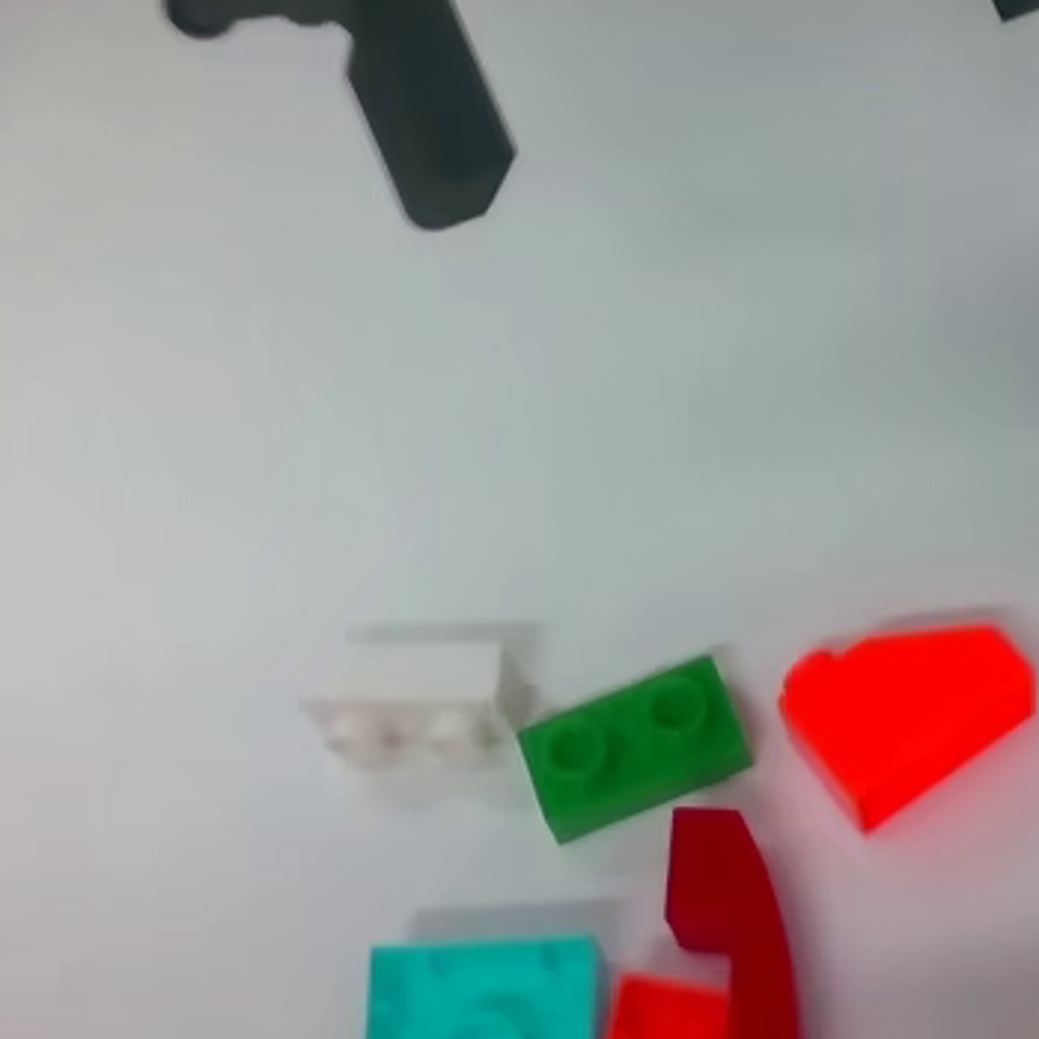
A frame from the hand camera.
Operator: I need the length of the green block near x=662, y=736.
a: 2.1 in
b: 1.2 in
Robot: b
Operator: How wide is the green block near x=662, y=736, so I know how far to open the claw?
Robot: 0.7 in.
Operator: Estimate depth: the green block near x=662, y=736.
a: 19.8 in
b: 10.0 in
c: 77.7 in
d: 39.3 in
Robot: b
